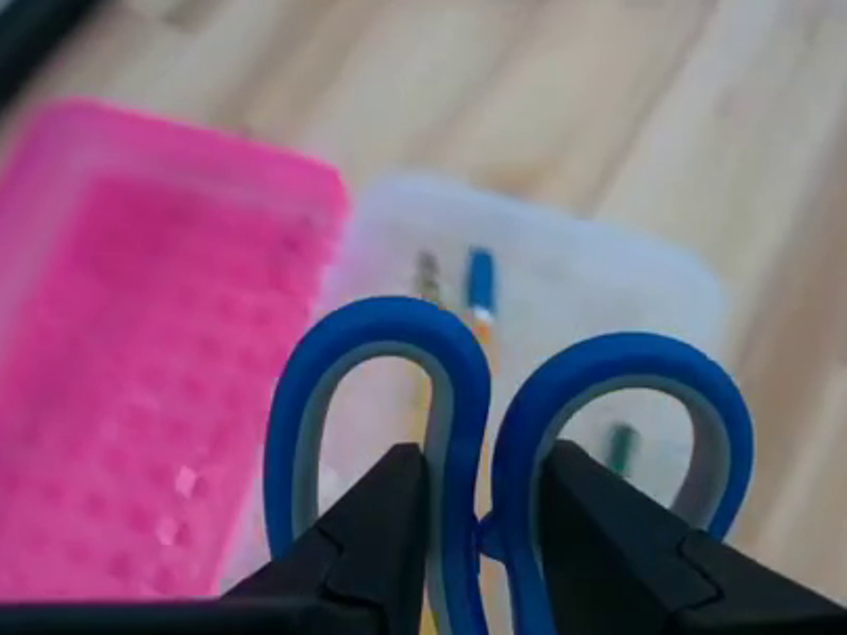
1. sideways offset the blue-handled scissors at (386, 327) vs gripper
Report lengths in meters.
left: 0.016
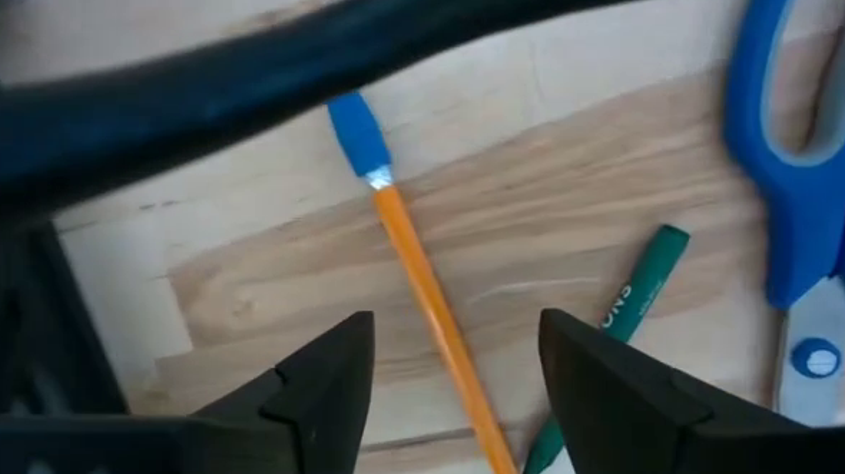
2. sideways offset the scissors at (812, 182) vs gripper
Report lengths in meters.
right: 0.088
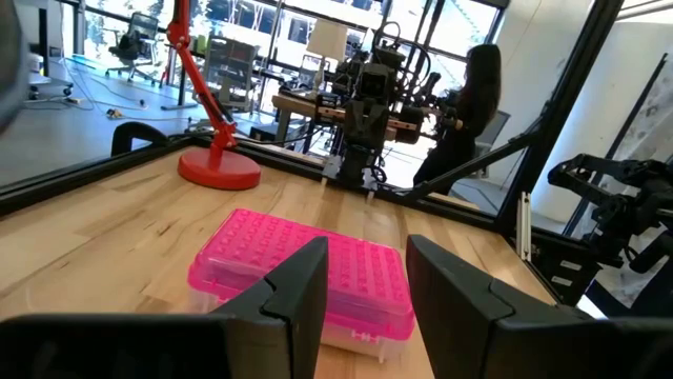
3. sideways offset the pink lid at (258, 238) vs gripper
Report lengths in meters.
left: 0.093
